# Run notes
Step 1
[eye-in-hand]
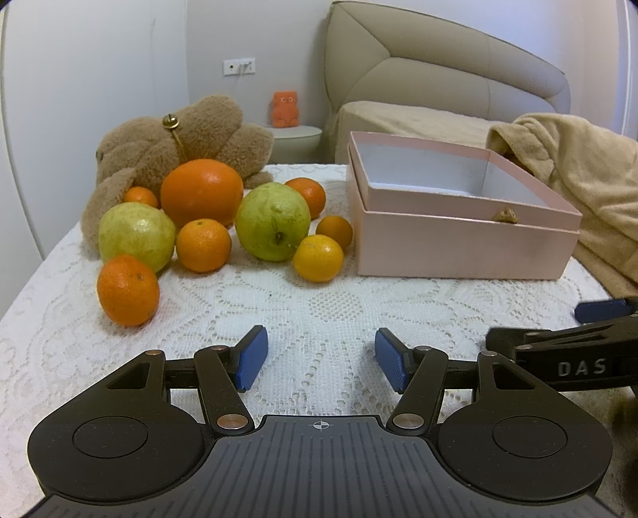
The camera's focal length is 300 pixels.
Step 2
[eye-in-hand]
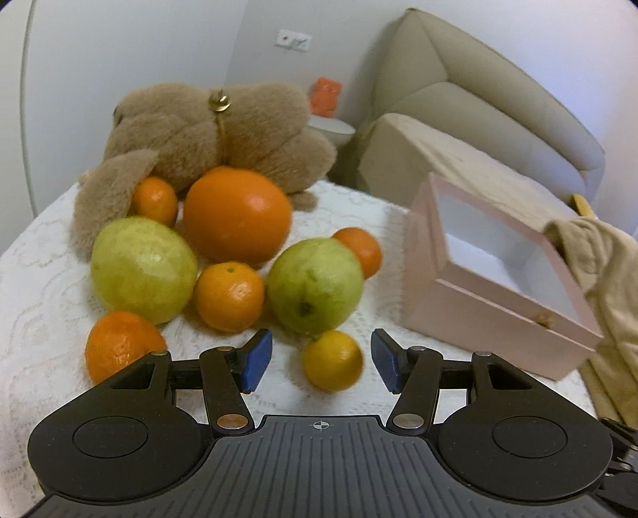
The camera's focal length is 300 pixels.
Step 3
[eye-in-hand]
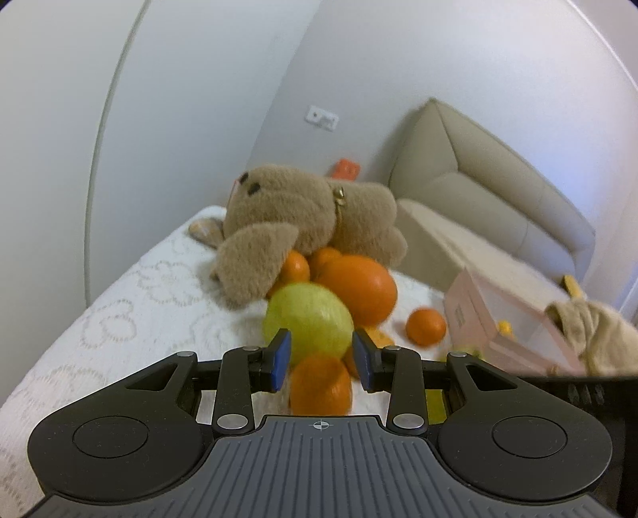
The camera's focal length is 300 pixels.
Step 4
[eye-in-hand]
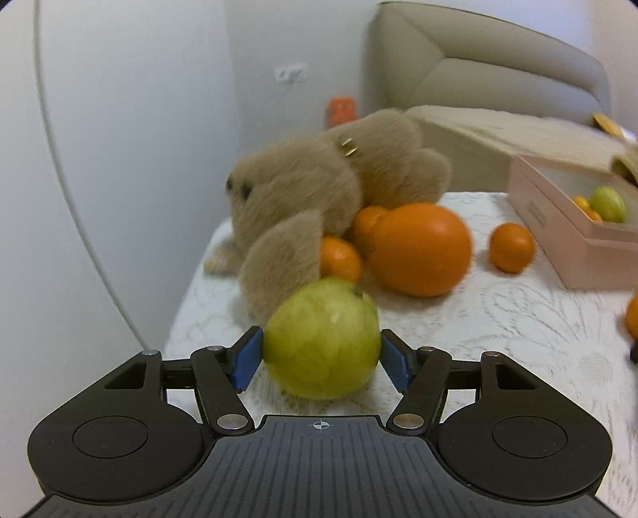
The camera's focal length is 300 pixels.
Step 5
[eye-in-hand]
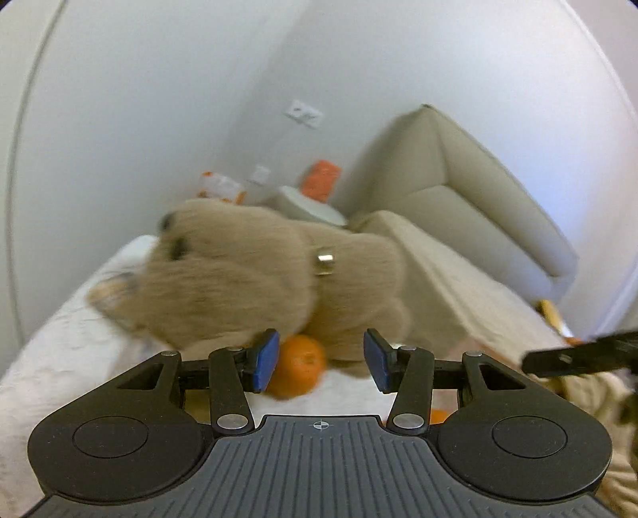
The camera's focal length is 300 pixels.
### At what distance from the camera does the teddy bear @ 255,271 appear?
16.0 cm

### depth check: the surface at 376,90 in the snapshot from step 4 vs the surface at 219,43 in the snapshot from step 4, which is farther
the surface at 376,90 in the snapshot from step 4

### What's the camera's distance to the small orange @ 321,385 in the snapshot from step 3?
15.5 cm

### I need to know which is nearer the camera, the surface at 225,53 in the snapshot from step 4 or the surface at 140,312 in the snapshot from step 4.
the surface at 140,312 in the snapshot from step 4

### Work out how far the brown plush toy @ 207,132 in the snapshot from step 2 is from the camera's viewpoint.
21.4 cm

